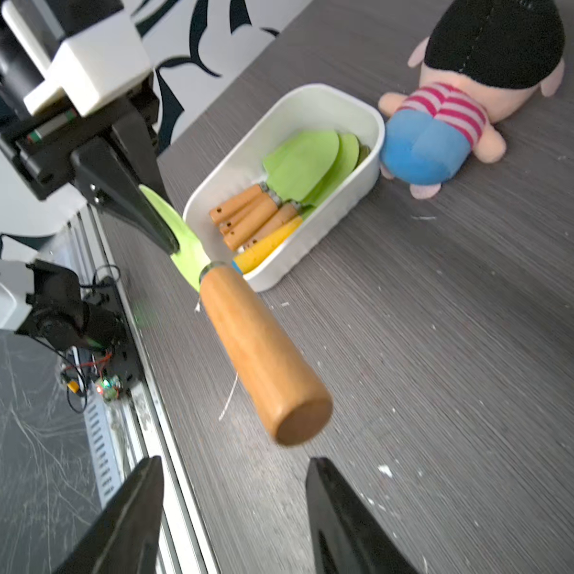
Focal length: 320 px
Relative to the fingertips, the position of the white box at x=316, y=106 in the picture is higher.
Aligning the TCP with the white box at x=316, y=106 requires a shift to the right.
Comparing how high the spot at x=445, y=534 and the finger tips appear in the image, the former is lower.
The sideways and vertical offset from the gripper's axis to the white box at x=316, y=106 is 4 in to the right and 4 in up.
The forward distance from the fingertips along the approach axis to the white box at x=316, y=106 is 16 in.
